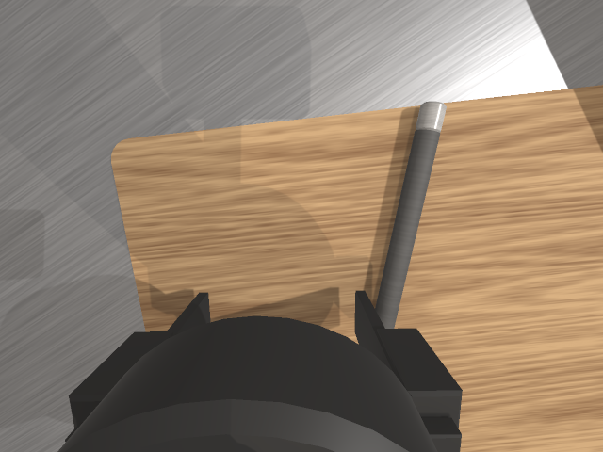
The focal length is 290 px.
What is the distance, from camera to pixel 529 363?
6.43 inches

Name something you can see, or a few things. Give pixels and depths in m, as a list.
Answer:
- marker (409, 210): 0.139 m

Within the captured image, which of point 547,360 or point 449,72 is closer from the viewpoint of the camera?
point 449,72

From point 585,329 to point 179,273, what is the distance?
0.224m

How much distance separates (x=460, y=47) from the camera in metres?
0.139

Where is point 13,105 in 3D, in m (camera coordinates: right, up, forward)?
(-0.142, 0.059, 0.143)

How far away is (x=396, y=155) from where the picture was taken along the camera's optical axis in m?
0.146

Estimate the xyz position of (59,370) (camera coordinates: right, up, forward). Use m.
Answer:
(-0.138, -0.082, 0.165)

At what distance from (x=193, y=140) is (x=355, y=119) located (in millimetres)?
81

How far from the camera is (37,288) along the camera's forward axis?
158mm

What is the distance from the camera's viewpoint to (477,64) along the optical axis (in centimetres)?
14.0

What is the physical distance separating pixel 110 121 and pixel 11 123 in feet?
0.162

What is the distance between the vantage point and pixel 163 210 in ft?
0.492

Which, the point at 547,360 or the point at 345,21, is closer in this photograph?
the point at 345,21

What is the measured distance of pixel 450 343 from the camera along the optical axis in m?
0.161

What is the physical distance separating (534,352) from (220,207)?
0.190 m

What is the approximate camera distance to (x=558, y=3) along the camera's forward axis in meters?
0.136
